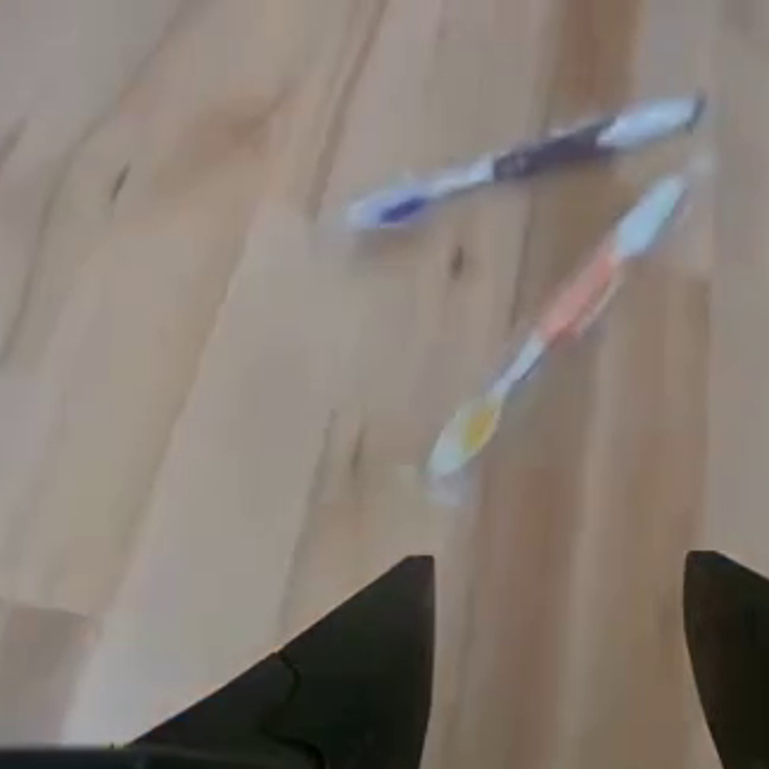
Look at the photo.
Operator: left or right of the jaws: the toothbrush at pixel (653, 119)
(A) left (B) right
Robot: B
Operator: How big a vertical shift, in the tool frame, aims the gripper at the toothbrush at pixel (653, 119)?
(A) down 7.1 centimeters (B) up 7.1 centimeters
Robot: B
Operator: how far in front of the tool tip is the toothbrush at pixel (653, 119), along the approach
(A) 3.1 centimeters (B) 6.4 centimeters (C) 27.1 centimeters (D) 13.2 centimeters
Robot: C
